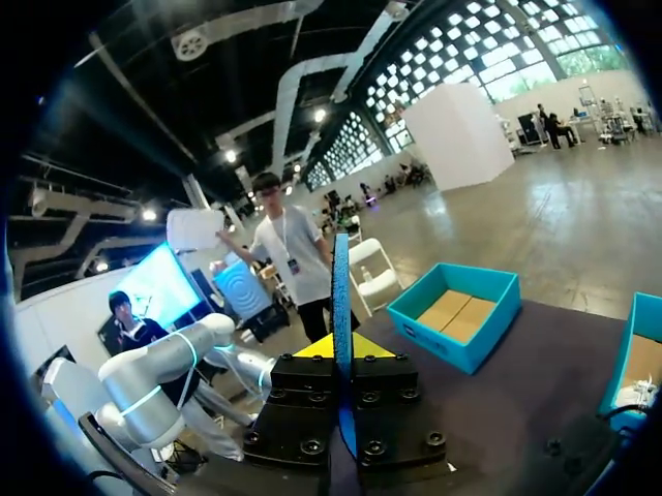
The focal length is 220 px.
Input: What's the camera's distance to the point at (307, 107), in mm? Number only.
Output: 5909
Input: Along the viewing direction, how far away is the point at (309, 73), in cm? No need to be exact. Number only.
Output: 442
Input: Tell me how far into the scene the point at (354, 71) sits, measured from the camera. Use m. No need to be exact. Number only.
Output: 5.02
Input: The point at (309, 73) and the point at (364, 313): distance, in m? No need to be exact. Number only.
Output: 6.11
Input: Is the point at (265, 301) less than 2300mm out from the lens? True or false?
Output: False.
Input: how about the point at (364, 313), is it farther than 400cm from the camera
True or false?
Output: False.
